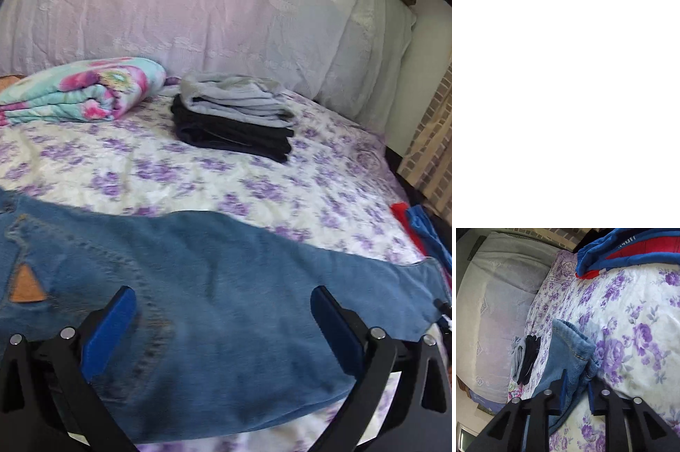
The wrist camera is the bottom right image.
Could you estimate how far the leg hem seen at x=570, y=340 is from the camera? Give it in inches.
~4.1 in.
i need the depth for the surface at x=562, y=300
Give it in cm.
~48.4 cm.
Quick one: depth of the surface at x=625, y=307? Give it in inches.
~3.3 in.
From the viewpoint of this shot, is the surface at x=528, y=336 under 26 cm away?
No.
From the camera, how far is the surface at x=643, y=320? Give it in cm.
~6.1 cm.
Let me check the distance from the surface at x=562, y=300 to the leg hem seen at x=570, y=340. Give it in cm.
~42.4 cm.
